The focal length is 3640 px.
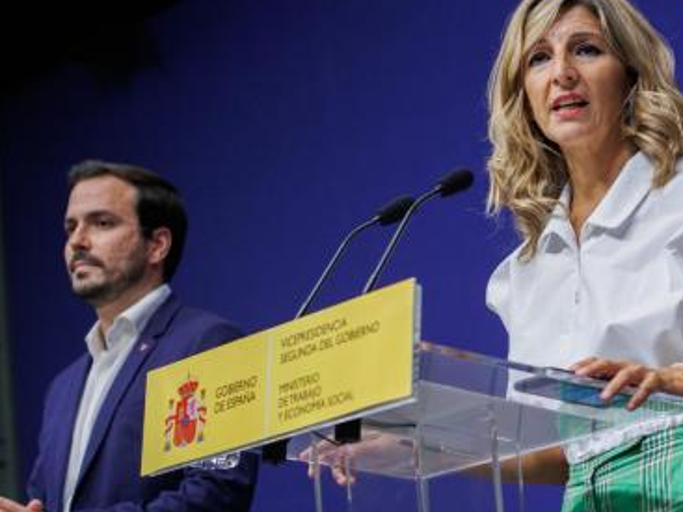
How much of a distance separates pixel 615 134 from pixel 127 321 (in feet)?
8.83

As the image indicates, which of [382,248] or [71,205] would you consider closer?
[71,205]

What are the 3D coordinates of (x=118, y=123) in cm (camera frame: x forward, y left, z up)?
(1287, 79, 47)

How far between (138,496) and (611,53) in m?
2.03

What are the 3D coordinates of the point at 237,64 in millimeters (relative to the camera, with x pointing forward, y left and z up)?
(11995, 343, 631)

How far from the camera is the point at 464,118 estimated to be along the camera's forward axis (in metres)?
10.3

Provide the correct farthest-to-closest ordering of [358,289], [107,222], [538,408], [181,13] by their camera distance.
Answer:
[181,13] → [358,289] → [107,222] → [538,408]

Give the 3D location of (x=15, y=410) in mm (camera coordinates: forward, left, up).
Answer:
(13730, 1226, -582)

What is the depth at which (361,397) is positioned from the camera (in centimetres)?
385

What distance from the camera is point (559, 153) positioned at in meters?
5.10

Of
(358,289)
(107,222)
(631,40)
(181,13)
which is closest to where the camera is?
(631,40)

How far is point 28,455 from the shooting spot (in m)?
13.4

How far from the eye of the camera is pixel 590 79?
4.87 meters

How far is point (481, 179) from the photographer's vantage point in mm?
9909

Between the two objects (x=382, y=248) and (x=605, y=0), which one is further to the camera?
(x=382, y=248)

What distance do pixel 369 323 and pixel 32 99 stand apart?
32.8 ft

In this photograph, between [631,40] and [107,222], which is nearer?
[631,40]

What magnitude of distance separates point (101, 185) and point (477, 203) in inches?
87.6

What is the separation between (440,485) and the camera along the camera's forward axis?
4.14 m

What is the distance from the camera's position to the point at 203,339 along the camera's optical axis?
7032 millimetres

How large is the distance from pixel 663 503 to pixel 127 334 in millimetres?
3346

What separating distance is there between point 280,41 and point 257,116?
26 centimetres

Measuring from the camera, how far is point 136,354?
7.14 m
